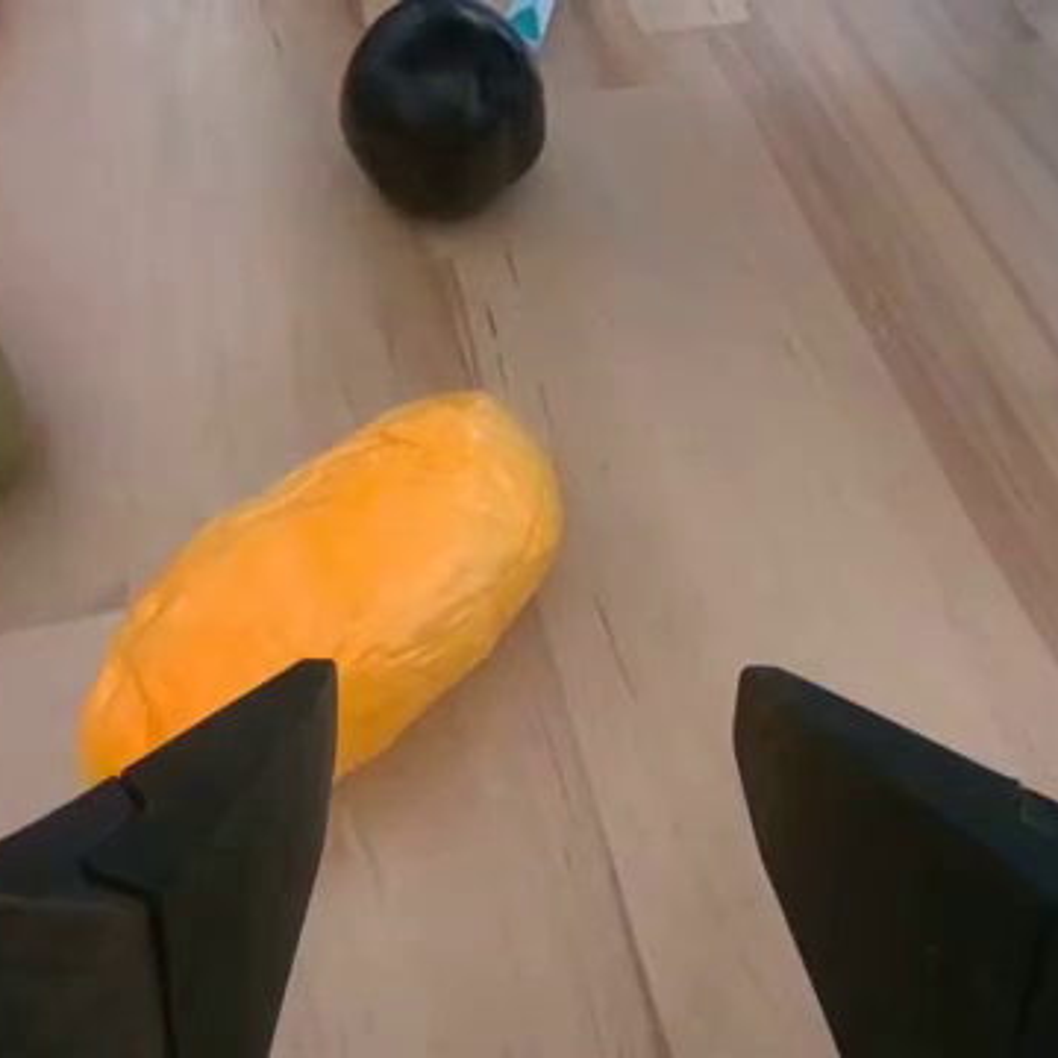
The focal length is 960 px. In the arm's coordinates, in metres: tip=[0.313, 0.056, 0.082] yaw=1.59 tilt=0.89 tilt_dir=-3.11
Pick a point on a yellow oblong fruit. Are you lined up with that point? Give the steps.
Yellow oblong fruit: at (371, 571)
Spot straight below the gripper: (526, 867)
Error right in the picture ≈ -0.029 m
Error up in the picture ≈ 0.043 m
Picture right, in the arm's axes = (cos(yaw), sin(yaw)) = (cos(1.59), sin(1.59)) = (-0.019, 1.000)
Picture up, in the arm's axes = (-sin(yaw), cos(yaw)) = (-1.000, -0.019)
Move = error right × picture right + error up × picture up = -0.029 × (-0.019, 1.000) + 0.043 × (-1.000, -0.019) = (-0.042, -0.030) m
New position = tip + move = (0.313, 0.056) + (-0.042, -0.030) = (0.271, 0.026) m
Distance to move = √((-0.042)² + (-0.030)²) = 0.052 m
Lined up (within 0.02 m)? 0.052 ≥ 0.02, so no
